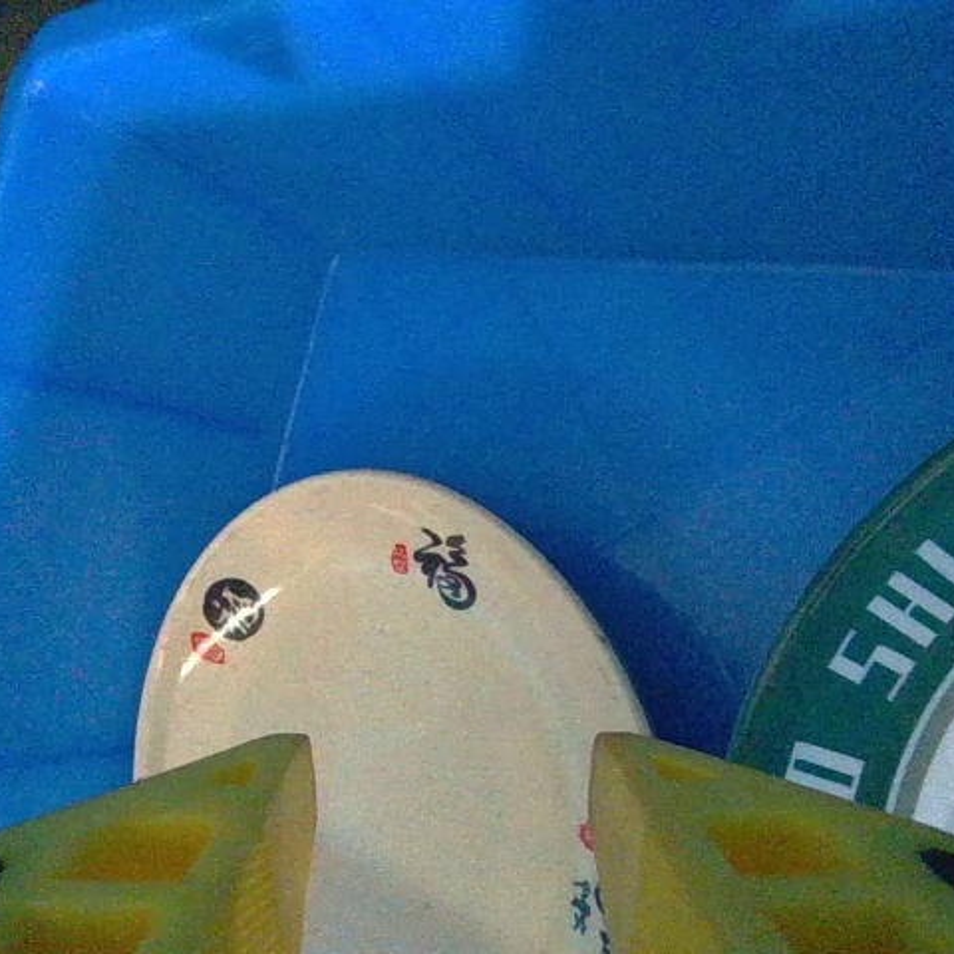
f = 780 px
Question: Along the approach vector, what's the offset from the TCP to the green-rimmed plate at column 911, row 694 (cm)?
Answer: 2.2 cm.

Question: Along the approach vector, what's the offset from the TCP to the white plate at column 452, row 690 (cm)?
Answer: 6.5 cm.

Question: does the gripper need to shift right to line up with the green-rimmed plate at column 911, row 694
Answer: Yes.

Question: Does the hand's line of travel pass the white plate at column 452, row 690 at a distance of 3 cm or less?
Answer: No.

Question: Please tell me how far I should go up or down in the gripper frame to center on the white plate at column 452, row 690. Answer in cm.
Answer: Down: 4.4 cm.

